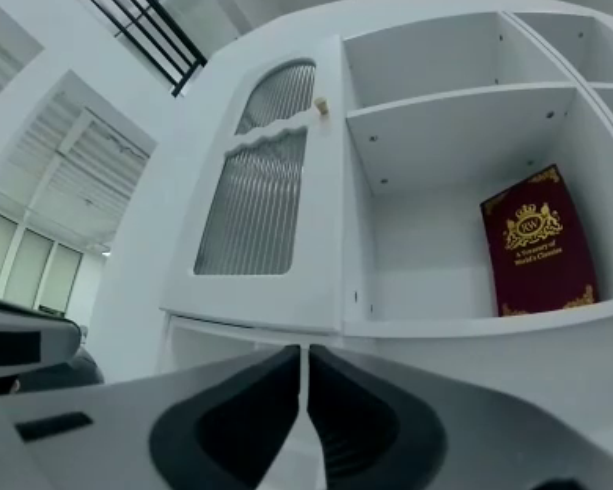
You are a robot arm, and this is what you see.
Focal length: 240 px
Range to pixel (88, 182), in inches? 90.4 in.
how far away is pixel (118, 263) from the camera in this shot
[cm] 105.7 cm.
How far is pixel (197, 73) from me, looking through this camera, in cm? 198.3 cm.
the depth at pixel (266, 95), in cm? 48.4 cm.
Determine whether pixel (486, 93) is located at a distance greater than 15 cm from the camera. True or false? True.
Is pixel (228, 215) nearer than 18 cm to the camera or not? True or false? False.
